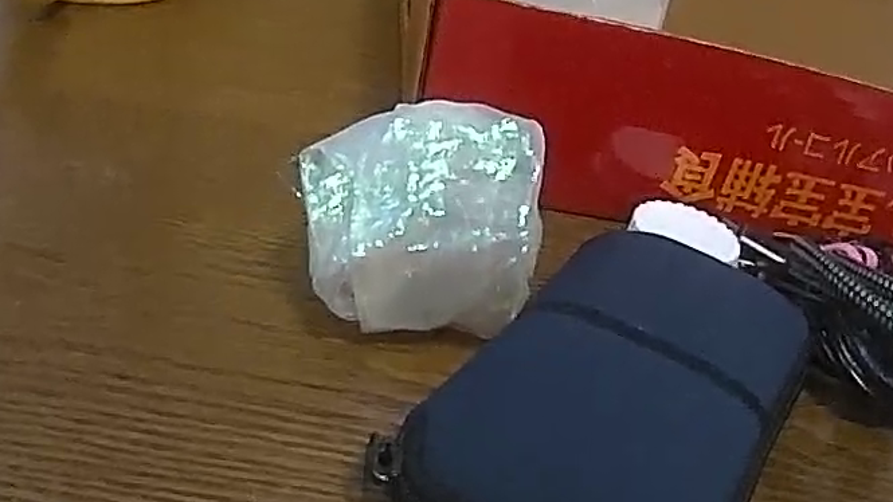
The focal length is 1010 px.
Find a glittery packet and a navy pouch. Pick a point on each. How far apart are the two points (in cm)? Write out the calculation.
Glittery packet: pixel (420, 202), depth ≈ 23.6 cm
Navy pouch: pixel (600, 443), depth ≈ 20.3 cm
Offset in the image plane ≈ 6.4 cm
Depth offset = 23.6 - 20.3 = 3.3 cm
Total distance = √(offset in the image plane² + depth offset²) = √(6.4² + 3.3²) = 7.2 cm
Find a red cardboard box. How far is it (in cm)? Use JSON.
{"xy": [802, 98], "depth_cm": 30.5}
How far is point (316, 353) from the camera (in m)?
0.26
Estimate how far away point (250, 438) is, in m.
0.23
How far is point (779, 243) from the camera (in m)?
0.29
